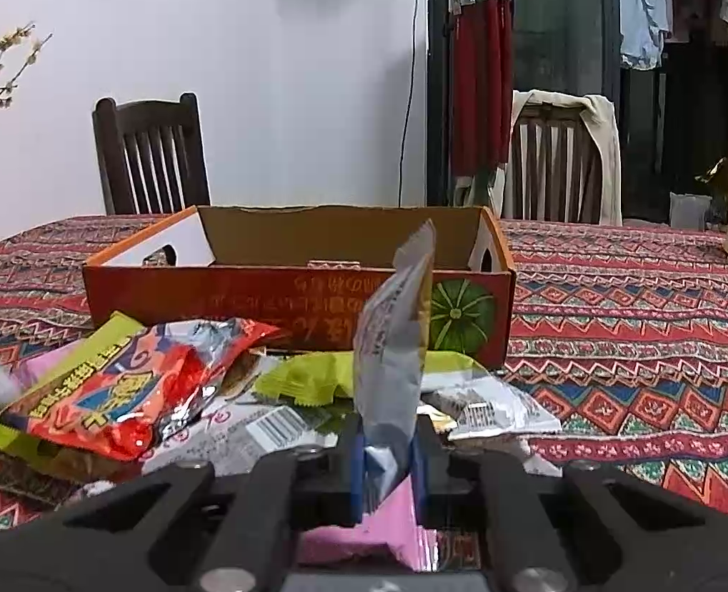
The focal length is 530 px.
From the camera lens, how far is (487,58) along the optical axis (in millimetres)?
1494

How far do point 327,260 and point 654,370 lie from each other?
358 mm

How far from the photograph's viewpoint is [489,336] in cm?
35.2

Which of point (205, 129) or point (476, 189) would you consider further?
point (476, 189)

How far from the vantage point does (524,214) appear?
1708 mm

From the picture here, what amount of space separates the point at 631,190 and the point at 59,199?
3.231 m

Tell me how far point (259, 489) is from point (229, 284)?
11.56 inches

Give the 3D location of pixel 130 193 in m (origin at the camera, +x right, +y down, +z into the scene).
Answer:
(-0.509, -0.223, 1.065)

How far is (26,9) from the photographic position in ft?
2.351

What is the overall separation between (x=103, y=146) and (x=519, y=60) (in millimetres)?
1631

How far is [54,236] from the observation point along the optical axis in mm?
792

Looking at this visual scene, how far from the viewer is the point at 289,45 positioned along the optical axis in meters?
1.919

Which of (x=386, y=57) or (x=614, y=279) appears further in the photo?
(x=386, y=57)

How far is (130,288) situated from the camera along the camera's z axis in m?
0.374

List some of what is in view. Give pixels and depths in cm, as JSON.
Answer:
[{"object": "patterned tablecloth", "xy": [707, 357], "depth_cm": 35.8}, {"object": "tall silver pouch", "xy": [396, 350], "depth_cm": 11.1}, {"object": "green packet", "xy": [314, 379], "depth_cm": 24.8}]

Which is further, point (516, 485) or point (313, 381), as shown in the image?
point (313, 381)

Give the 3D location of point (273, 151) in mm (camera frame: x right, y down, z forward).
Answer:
(-351, -555, 1977)

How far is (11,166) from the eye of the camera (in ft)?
2.526
